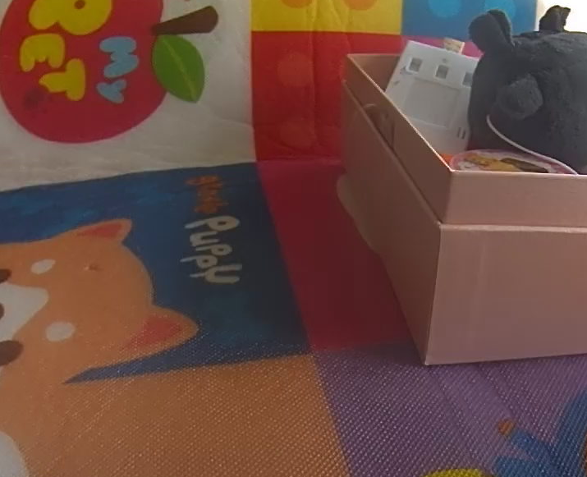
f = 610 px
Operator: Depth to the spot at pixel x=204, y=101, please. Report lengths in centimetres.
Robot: around 38.5 centimetres
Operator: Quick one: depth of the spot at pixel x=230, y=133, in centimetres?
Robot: around 38.7 centimetres
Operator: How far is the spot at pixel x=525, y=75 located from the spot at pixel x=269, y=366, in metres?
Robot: around 0.164 metres
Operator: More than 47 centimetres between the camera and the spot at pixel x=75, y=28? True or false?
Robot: false
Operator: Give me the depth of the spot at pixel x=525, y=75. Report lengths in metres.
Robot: around 0.248 metres
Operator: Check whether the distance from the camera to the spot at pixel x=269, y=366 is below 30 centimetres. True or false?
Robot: true
